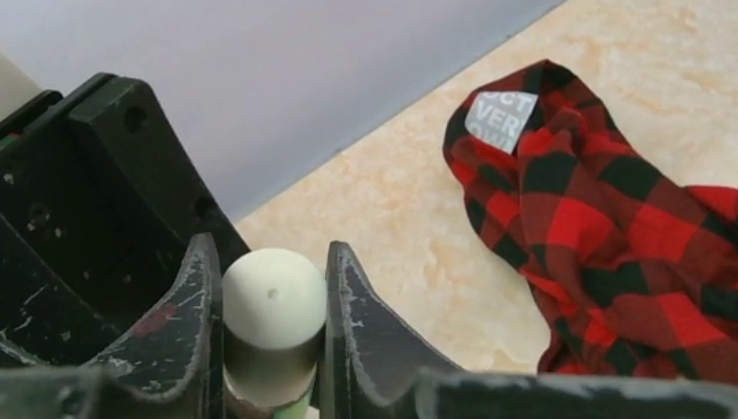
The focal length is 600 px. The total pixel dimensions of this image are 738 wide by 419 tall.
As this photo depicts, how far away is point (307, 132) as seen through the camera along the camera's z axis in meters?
0.73

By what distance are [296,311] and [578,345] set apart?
0.36 m

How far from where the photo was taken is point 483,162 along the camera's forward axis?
532 mm

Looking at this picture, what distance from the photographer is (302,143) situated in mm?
734

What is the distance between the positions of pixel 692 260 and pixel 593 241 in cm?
6.8

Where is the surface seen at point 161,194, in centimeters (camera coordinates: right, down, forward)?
(-5.6, -0.4, 15.4)

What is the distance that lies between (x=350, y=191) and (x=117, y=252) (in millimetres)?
488

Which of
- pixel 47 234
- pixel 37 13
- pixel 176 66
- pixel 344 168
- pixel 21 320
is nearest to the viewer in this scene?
pixel 21 320

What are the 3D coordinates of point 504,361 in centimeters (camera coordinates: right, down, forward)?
(10.2, 11.6, 47.8)

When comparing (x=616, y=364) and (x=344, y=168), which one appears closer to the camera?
(x=616, y=364)

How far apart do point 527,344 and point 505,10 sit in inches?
18.52

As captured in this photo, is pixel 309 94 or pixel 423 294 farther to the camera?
pixel 309 94

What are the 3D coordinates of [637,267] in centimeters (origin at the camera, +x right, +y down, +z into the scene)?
(16.9, 3.6, 40.2)

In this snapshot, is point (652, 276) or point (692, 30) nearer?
point (652, 276)

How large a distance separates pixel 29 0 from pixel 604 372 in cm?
54.7

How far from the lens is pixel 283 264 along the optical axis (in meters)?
0.12

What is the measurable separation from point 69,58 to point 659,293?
20.84 inches

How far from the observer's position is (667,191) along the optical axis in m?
0.46

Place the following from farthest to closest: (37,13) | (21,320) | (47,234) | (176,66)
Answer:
(176,66)
(37,13)
(47,234)
(21,320)

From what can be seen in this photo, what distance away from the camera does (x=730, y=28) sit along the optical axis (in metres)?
0.62

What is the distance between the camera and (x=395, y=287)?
0.55m

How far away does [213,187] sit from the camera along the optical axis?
706mm

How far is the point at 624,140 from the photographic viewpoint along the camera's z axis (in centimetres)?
56.6
